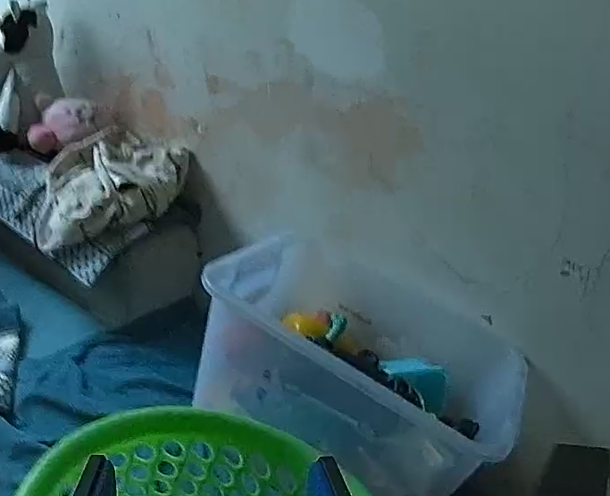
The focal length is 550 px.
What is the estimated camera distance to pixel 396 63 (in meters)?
0.839

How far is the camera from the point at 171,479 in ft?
1.240

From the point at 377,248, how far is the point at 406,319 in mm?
127

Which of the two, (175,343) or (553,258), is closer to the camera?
(553,258)

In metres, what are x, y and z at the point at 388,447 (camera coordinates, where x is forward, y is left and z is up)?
(0.624, -0.105, -0.233)

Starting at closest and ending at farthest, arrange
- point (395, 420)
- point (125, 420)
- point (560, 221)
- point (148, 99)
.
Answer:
point (125, 420) → point (395, 420) → point (560, 221) → point (148, 99)

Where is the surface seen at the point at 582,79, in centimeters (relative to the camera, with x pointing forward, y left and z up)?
(71.5, -41.6, 25.8)

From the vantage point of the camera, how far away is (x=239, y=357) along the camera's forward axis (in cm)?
69.3

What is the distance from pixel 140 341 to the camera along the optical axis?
35.95 inches

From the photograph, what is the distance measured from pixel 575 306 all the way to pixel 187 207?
0.725 m

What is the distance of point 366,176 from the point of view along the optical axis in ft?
2.965

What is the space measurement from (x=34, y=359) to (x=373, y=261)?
0.577 meters

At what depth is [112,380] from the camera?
0.802 m

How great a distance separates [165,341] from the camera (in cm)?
93.8

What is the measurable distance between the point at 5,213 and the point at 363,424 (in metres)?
0.792

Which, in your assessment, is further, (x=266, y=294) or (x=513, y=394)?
(x=266, y=294)

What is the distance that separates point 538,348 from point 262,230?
52.9 cm

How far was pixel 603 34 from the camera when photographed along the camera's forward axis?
0.684 meters

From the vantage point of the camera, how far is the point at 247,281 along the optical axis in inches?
31.46

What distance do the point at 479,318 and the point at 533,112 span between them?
33.6 centimetres

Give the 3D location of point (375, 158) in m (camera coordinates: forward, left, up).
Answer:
(0.890, -0.117, 0.147)

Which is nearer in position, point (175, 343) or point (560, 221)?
point (560, 221)

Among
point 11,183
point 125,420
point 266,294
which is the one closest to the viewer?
point 125,420
